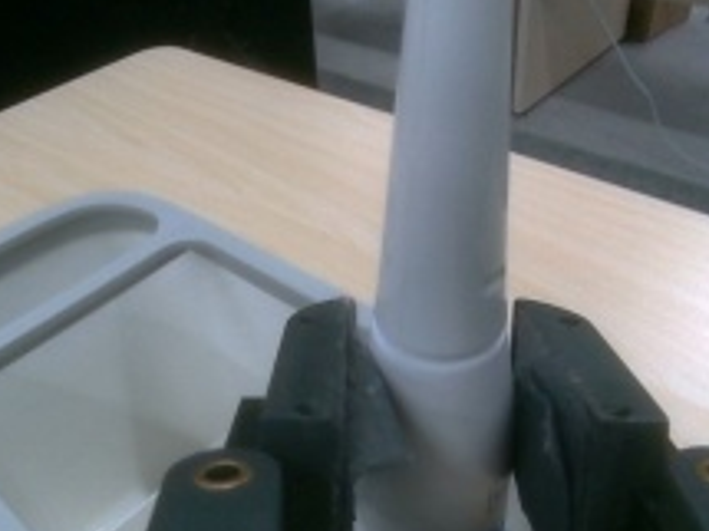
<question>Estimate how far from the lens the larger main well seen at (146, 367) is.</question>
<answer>~20.3 cm</answer>
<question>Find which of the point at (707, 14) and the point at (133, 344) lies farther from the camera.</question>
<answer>The point at (707, 14)</answer>
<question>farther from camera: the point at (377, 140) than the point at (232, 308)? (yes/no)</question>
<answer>Yes</answer>
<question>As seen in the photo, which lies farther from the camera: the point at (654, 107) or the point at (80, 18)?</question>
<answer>The point at (654, 107)</answer>
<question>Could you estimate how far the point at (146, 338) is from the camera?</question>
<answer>~19.2 cm</answer>
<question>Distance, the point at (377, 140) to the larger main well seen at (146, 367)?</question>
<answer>~25.2 cm</answer>
